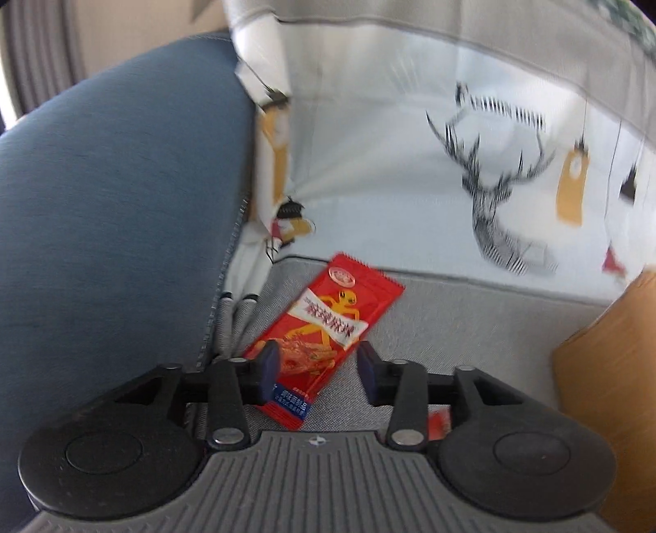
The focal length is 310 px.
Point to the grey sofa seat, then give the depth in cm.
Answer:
[472, 328], 23.5 cm

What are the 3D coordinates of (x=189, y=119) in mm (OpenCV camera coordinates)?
(-80, -94, 156)

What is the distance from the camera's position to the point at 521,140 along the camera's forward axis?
11.21 inches

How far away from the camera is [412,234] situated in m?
0.296

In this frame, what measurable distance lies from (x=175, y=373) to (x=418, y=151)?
31.0 centimetres

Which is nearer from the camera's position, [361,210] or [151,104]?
[151,104]

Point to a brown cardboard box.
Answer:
(615, 390)

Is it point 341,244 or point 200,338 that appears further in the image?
point 341,244

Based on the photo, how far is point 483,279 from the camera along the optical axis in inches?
10.58

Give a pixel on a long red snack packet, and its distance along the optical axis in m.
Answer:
(328, 332), 0.214 m

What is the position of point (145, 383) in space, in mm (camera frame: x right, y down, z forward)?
(-53, 33, 77)

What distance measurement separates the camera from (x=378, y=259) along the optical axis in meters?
0.273

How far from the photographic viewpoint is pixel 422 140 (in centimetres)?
29.6

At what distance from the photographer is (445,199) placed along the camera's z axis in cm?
31.8

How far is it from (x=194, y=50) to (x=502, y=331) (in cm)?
38.0

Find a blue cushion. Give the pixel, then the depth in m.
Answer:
(115, 205), 0.103 m

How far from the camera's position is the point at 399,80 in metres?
0.274

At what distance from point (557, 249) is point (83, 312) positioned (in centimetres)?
45.3

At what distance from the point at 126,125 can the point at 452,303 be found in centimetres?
27.1

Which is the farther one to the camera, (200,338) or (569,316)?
(569,316)

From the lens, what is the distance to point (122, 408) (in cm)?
6.1
